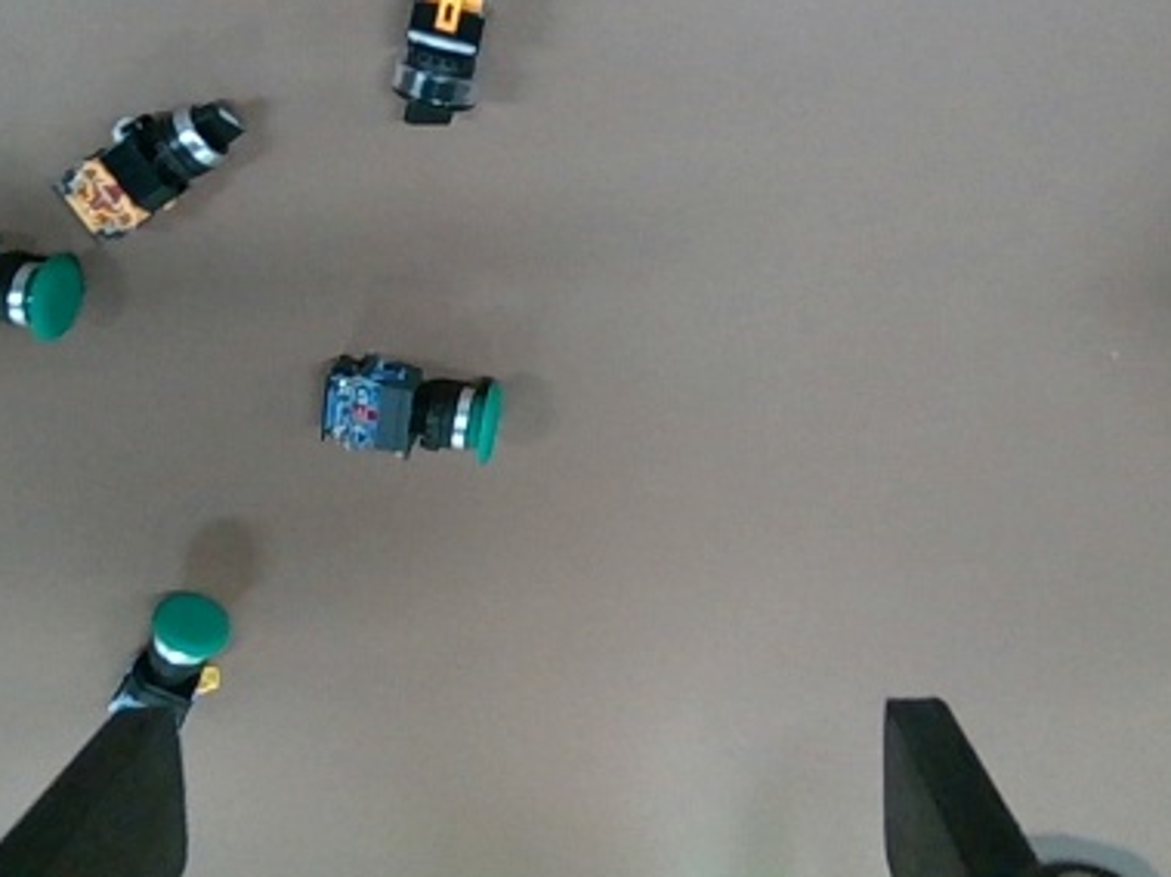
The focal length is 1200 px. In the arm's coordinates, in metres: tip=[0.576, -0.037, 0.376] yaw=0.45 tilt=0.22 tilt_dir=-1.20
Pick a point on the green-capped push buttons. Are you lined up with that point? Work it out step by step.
Green-capped push buttons: at (412, 415)
Spot straight below the gripper: (594, 133)
Error right in the picture ≈ -0.083 m
Error up in the picture ≈ -0.124 m
Picture right, in the arm's axes = (cos(yaw), sin(yaw)) = (cos(0.45), sin(0.45)) = (0.900, 0.435)
Picture up, in the arm's axes = (-sin(yaw), cos(yaw)) = (-0.435, 0.900)
Move = error right × picture right + error up × picture up = -0.083 × (0.900, 0.435) + (-0.124) × (-0.435, 0.900) = (-0.021, -0.148) m
New position = tip + move = (0.576, -0.037) + (-0.021, -0.148) = (0.555, -0.185) m
Length of the move = √((-0.021)² + (-0.148)²) = 0.149 m
Lined up (within 0.02 m)? 0.149 ≥ 0.02, so no
